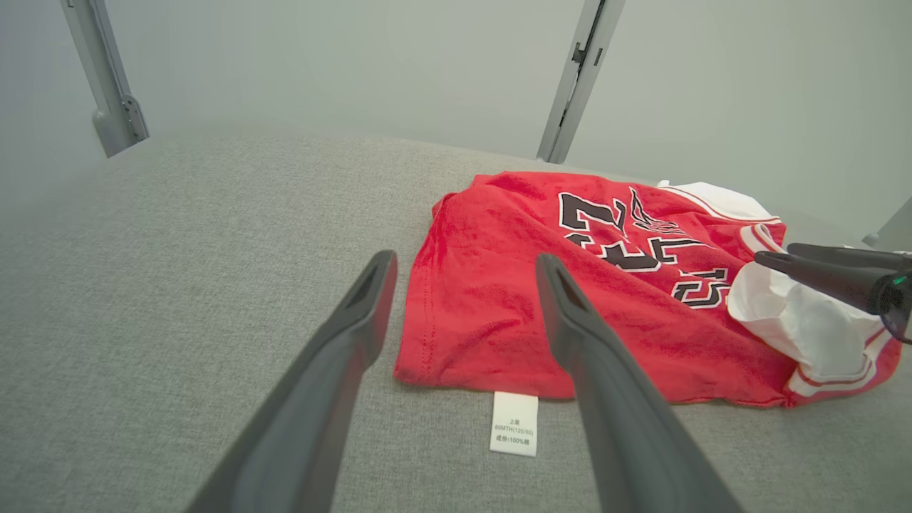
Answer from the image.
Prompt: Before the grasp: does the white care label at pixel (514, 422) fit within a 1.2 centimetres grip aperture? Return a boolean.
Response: False

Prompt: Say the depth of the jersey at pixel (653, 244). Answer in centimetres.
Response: 30.9

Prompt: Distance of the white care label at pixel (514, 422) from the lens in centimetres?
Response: 19.3

